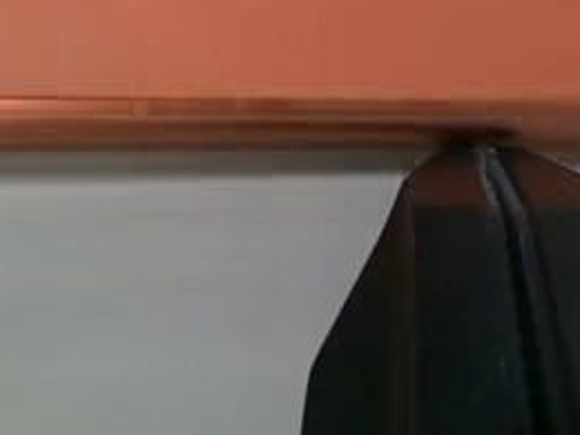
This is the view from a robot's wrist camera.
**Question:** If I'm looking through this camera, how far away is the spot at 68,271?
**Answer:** 89 millimeters or so.

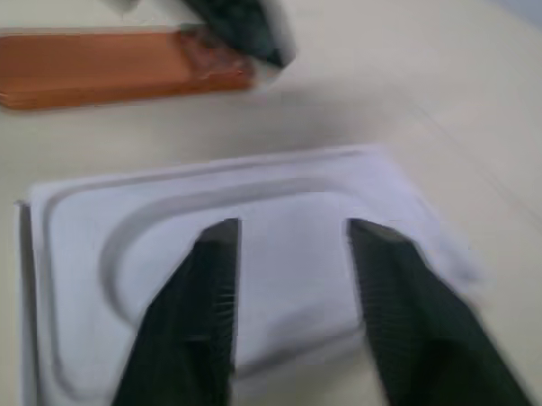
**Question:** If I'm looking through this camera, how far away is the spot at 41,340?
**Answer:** 122 millimeters or so.

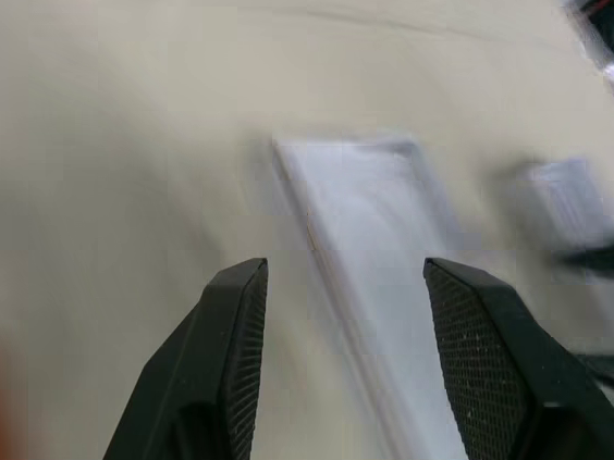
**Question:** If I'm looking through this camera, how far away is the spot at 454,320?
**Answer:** 83 millimeters or so.

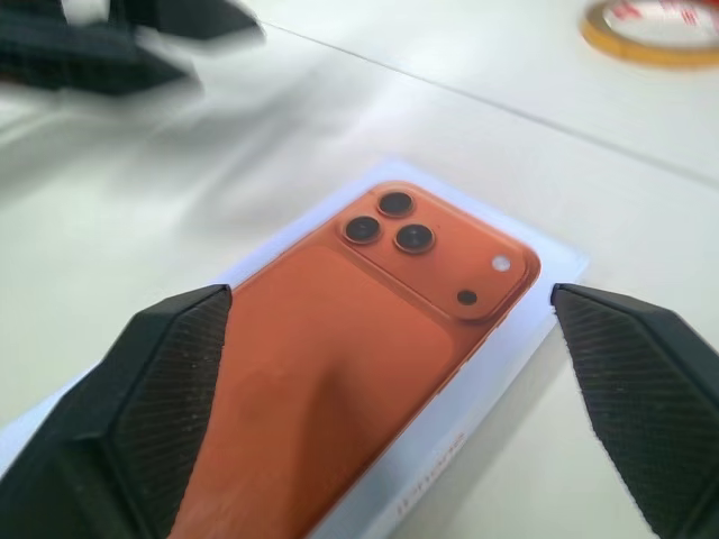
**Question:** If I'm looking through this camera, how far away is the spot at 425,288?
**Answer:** 155 millimeters or so.

